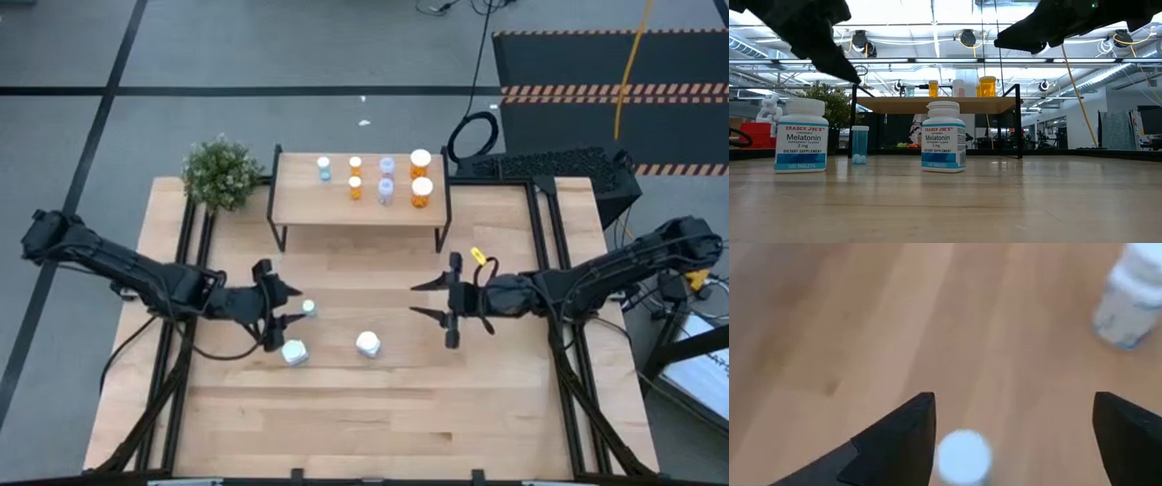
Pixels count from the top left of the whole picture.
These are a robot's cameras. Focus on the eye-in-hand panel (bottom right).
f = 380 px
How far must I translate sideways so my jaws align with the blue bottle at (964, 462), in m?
0.017 m to the left.
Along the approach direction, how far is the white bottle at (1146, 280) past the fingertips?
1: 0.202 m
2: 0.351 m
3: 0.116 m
3
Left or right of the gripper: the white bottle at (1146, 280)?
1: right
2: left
1
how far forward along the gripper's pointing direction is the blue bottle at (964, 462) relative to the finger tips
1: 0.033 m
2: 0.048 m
2
